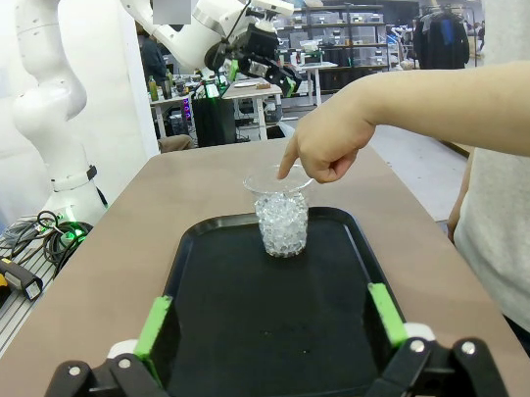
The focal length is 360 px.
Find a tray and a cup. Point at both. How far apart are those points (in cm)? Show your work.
Tray: at (274, 337), depth ≈ 32.8 cm
Cup: at (280, 205), depth ≈ 42.1 cm
Difference in the image plane ≈ 12.7 cm
Depth difference = 42.1 - 32.8 = 9.3 cm
Distance = √(difference in the image plane² + depth difference²) = √(12.7² + 9.3²) = 15.7 cm
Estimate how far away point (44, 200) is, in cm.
217.0
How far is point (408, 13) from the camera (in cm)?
539.5
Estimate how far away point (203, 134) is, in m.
3.55
